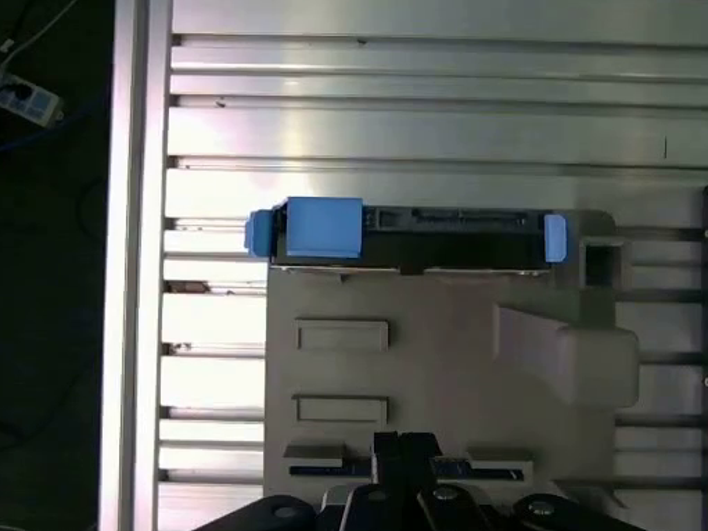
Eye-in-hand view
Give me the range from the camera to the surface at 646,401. Depth: 34.8cm.
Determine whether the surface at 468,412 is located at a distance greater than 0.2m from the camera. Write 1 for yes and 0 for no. 1
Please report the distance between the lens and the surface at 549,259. About 18.7cm.
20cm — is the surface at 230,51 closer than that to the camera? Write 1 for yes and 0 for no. 0
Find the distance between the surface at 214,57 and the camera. Its depth is about 35.4cm.
